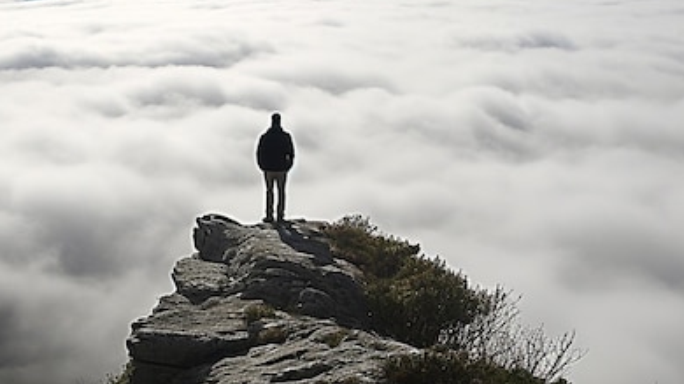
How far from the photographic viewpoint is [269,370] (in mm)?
15697

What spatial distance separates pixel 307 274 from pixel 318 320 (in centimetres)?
292

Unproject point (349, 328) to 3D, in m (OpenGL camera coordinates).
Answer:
(0.18, -3.21, -18.91)

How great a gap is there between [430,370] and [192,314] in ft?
25.3

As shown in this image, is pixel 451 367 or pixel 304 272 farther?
pixel 304 272

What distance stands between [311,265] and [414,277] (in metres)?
2.86

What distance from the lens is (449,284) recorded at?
71.6ft

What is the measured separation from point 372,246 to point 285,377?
11.2 meters

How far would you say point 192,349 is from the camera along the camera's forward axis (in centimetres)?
1795

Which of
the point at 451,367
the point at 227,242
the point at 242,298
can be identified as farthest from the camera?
the point at 227,242

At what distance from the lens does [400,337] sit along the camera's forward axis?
21396 mm

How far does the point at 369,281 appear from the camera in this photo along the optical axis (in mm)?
23350

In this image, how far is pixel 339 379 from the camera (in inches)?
569

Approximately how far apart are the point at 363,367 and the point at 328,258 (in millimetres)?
8952

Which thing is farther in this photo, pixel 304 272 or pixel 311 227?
pixel 311 227

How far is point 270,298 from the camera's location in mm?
20414

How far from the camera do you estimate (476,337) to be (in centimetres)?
2227

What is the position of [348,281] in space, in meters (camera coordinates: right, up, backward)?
(0.16, -2.45, -22.05)

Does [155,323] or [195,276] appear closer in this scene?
[155,323]

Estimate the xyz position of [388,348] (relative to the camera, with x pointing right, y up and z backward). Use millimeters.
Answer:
(927, -3135, -16238)

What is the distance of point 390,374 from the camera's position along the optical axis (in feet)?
47.8

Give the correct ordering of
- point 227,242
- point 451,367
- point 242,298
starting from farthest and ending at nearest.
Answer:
1. point 227,242
2. point 242,298
3. point 451,367

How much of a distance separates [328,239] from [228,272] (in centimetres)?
424
